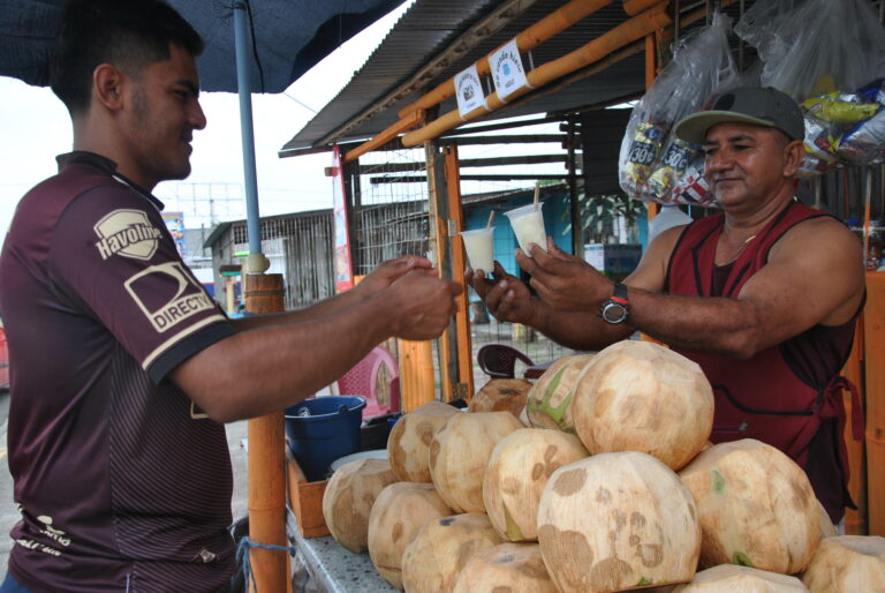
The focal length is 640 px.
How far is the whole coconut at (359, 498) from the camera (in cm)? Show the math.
Edges: (385, 458), (346, 549)
True size ≈ 31.2 cm
Apparent size = √((385 - 346)² + (549 - 458)²) = 99 px
Distance from the camera = focal length · true size / apparent size = 640 · 31.2 / 99 = 201.7 cm
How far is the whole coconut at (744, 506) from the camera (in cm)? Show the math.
Edges: (698, 517), (828, 517)
True size ≈ 26.1 cm
Apparent size = 828 - 698 = 130 px
Distance from the camera = focal length · true size / apparent size = 640 · 26.1 / 130 = 128.5 cm
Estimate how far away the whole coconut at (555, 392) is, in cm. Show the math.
Edges: (570, 355), (549, 428)
True size ≈ 20.5 cm
Apparent size = √((570 - 549)² + (428 - 355)²) = 76 px
Distance from the camera = focal length · true size / apparent size = 640 · 20.5 / 76 = 172.6 cm
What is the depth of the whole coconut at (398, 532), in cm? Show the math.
Edges: (431, 484), (375, 569)
True size ≈ 28.3 cm
Apparent size = √((431 - 375)² + (569 - 484)²) = 102 px
Distance from the camera = focal length · true size / apparent size = 640 · 28.3 / 102 = 177.6 cm
